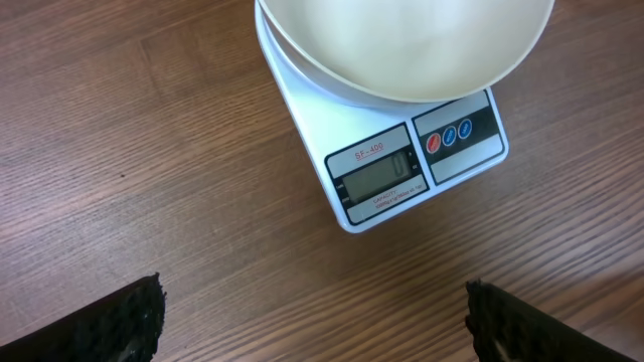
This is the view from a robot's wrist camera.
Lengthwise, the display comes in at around 0.05 metres.
